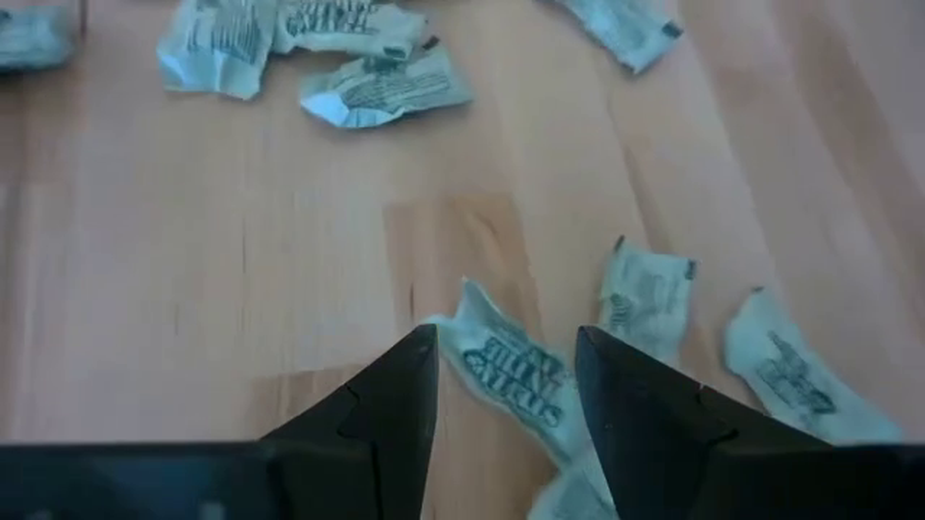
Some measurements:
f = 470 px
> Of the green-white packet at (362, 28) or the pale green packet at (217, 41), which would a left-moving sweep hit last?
The pale green packet.
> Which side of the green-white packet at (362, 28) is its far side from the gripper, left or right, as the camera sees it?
Left.
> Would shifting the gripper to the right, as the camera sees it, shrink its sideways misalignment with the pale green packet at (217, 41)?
No.
